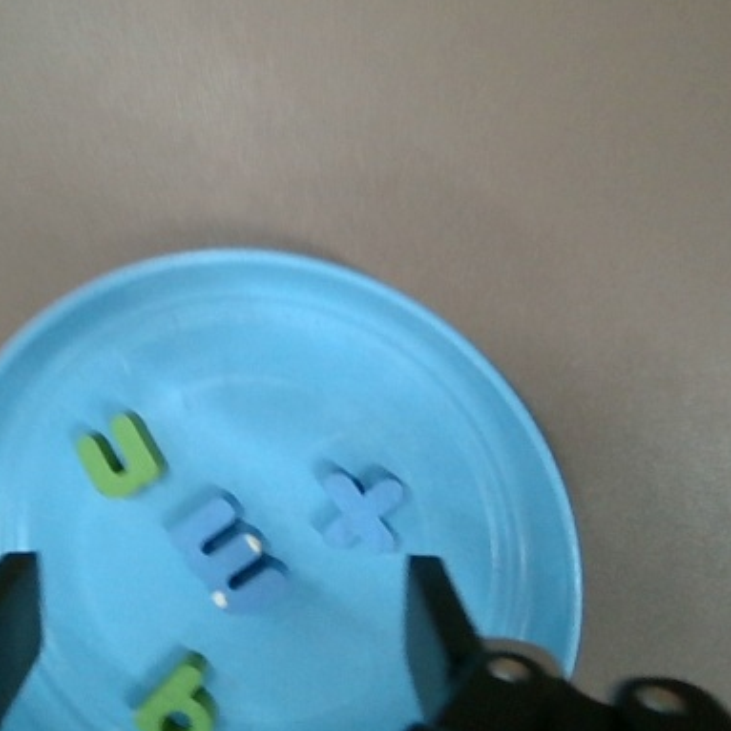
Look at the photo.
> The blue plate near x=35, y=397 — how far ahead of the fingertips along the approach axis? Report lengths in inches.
3.1in more.
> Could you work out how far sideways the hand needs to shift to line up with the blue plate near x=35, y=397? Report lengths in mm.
65mm to the left, approximately.
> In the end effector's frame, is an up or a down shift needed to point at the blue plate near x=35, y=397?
Move up.
